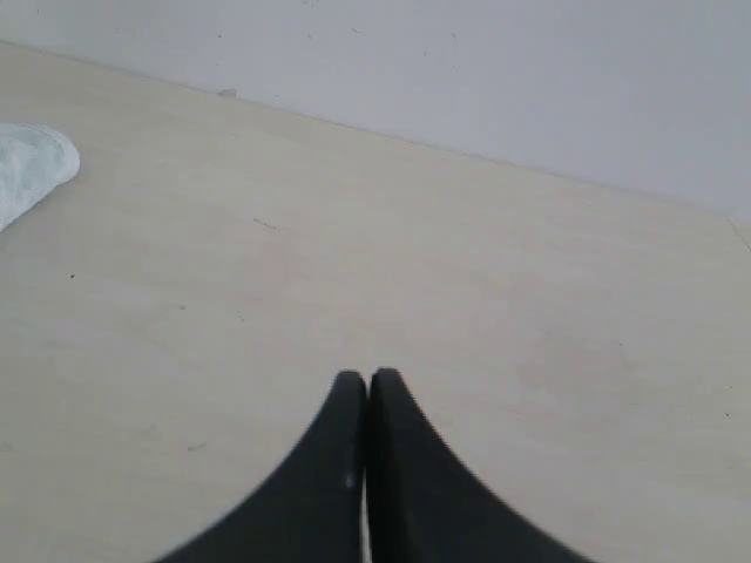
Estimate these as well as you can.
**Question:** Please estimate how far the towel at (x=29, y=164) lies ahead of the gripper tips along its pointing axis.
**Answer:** Something like 32.4 centimeters.

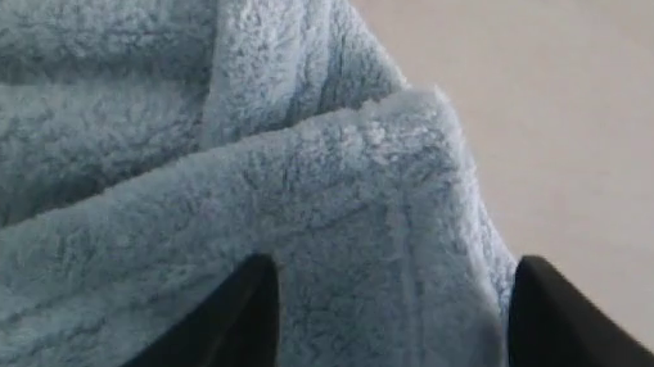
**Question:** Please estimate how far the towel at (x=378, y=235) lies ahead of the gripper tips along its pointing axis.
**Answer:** Something like 1.7 centimeters.

